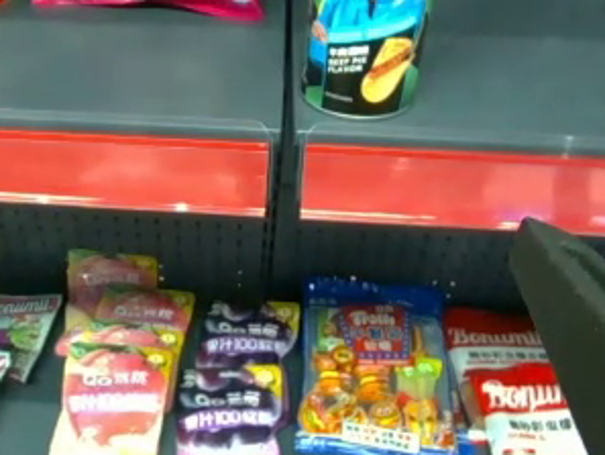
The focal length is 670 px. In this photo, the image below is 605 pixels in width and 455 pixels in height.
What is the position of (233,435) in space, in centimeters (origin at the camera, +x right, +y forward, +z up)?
(-7.2, 66.0, -21.2)

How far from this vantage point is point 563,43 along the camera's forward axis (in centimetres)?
47.0

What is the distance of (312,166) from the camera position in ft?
1.180

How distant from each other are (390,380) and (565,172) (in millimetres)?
402

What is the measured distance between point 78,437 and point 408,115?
1.550 ft

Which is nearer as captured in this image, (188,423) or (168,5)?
(168,5)

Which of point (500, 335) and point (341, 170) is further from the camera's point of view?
point (500, 335)

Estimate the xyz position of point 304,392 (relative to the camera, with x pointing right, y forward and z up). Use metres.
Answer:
(0.000, 0.692, -0.174)

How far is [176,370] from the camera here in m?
0.714

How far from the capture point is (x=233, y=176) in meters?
0.361

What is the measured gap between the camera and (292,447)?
0.668 metres

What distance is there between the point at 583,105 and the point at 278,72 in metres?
0.175

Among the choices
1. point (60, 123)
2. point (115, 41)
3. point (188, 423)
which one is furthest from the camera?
point (188, 423)

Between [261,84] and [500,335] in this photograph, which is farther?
[500,335]

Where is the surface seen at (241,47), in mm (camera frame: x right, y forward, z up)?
(-43, 448, 119)

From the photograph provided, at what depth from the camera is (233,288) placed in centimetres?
83.8

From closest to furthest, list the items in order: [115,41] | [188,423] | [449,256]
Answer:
[115,41], [188,423], [449,256]

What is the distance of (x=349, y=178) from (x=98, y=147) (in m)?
0.136

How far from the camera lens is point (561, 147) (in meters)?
0.363

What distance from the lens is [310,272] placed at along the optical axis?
2.699 ft

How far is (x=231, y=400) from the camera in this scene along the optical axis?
695 mm

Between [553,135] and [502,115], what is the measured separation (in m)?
0.030

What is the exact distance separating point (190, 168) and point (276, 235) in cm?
43.3
